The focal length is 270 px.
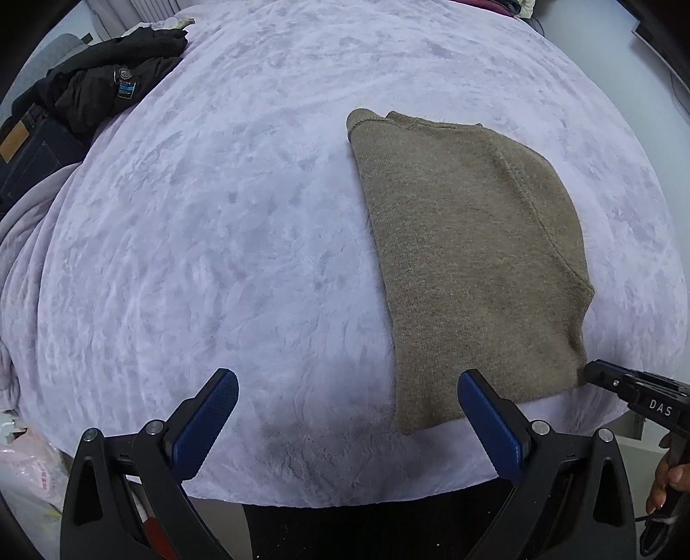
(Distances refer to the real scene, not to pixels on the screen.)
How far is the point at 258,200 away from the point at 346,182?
0.307 feet

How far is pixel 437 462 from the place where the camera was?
0.198 metres

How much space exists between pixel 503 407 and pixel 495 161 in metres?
0.224

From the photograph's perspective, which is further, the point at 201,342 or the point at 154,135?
the point at 154,135

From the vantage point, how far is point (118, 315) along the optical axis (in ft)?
0.787

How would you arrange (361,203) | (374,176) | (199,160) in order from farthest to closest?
1. (199,160)
2. (361,203)
3. (374,176)

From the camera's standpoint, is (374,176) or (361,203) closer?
(374,176)

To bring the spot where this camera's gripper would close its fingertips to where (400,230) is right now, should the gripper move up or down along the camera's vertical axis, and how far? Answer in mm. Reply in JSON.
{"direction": "up", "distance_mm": 80}

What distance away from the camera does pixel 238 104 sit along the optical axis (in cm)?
29.5

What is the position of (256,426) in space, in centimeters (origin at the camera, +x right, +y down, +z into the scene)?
(-8.1, 11.8, 20.8)

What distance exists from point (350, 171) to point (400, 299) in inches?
6.05

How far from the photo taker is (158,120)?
30.9 cm

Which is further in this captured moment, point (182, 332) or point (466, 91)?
point (466, 91)

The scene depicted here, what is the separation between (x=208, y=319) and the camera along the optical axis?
0.759ft

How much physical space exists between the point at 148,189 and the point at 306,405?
350 millimetres

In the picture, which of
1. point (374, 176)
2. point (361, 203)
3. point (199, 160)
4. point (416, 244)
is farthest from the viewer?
point (199, 160)

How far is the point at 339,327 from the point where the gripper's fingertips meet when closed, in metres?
0.094

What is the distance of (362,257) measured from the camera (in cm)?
23.2

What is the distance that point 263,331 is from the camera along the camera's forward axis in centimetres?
22.7

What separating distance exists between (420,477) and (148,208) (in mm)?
442

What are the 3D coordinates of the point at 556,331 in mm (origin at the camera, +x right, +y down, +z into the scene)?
(183, 33, 180)

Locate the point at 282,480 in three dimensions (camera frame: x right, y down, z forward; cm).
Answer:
(-6.0, 17.5, 20.0)

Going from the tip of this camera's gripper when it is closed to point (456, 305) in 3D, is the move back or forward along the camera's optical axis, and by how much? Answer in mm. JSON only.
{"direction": "forward", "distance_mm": 37}

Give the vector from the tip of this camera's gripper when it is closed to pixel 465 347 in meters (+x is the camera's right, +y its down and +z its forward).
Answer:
(0.079, 0.001, 0.032)

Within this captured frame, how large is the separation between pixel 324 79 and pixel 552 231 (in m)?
0.357

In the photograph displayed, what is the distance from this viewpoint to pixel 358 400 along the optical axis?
0.210 meters

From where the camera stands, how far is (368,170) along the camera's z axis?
20.8 cm
